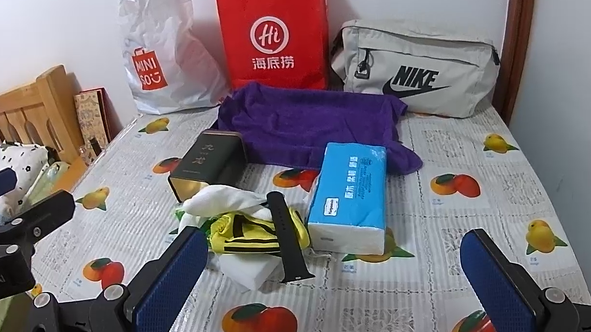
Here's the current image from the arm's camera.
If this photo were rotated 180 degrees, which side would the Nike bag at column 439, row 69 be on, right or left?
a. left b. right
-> a.
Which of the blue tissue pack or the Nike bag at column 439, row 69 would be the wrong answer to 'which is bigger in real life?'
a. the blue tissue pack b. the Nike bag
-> a.
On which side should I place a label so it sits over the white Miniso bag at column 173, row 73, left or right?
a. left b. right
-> a.
